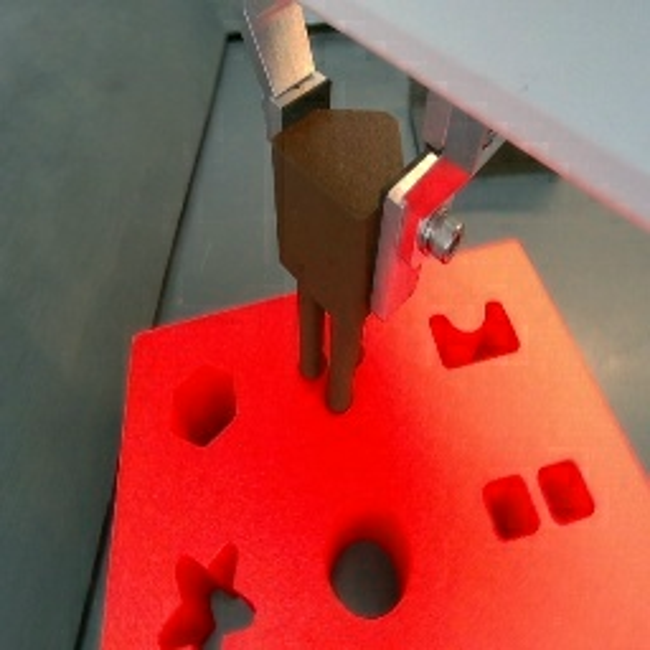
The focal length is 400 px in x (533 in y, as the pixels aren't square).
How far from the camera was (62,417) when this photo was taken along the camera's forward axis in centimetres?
22.2

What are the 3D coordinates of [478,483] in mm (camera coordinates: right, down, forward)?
(70, 51, 173)

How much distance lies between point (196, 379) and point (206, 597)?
3.19 inches

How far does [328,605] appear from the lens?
155mm

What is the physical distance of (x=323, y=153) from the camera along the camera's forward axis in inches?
5.02

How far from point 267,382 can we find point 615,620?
0.159m

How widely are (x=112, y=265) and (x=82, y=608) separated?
16.0cm

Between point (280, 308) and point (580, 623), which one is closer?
point (580, 623)

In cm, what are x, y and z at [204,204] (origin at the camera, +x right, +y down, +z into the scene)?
(-10.0, -8.2, 35.0)

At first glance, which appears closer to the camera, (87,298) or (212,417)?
(212,417)

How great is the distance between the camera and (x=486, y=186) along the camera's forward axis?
1.104ft

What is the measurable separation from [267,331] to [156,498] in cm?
8.3

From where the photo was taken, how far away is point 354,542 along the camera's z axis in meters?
0.204

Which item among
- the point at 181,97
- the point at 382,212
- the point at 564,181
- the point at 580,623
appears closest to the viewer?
the point at 382,212

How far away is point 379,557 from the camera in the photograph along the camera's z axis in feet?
0.669

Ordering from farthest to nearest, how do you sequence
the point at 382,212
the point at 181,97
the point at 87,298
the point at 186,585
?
1. the point at 181,97
2. the point at 87,298
3. the point at 186,585
4. the point at 382,212

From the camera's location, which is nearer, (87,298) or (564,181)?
(87,298)

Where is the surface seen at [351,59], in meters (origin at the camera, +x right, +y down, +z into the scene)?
(0.039, -0.229, 0.451)

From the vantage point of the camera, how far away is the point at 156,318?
11.53 inches

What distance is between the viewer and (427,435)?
185 mm

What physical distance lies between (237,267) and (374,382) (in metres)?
0.155

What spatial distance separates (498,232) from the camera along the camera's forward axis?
0.311 m

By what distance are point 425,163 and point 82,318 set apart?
8.80 inches
